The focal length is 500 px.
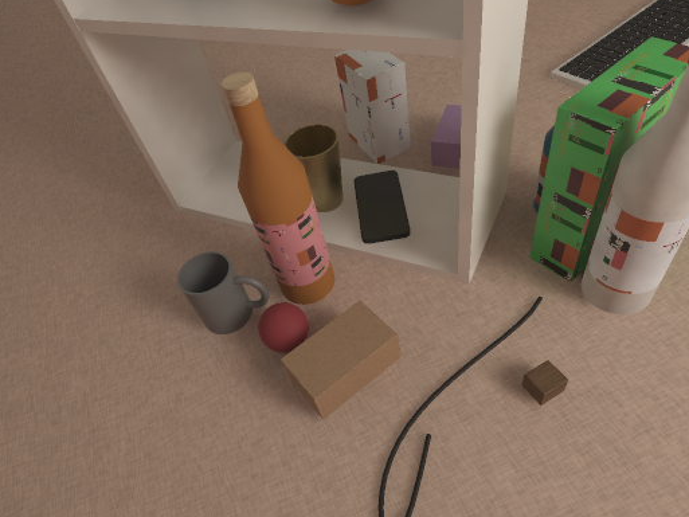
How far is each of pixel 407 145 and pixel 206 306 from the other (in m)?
0.433

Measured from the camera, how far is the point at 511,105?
606 millimetres

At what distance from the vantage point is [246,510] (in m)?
0.503

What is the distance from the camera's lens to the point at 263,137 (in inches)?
19.77

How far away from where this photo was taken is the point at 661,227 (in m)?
0.478

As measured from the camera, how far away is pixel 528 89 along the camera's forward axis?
90.1 cm

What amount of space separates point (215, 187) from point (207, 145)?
7.5cm

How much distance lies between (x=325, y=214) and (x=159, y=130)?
0.911ft

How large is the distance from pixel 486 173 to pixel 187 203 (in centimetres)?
48.9

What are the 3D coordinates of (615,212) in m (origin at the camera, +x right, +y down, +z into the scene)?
(0.266, -0.044, 0.502)

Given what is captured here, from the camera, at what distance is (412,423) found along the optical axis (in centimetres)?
53.4

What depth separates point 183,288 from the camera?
0.616 metres

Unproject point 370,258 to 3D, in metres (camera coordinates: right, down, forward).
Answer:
(0.035, 0.001, 0.700)

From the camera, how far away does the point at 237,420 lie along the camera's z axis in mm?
572

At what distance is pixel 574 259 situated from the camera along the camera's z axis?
23.46 inches

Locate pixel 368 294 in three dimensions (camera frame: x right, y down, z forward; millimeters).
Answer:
(31, 48, 662)

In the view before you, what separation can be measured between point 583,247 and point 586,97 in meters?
0.172
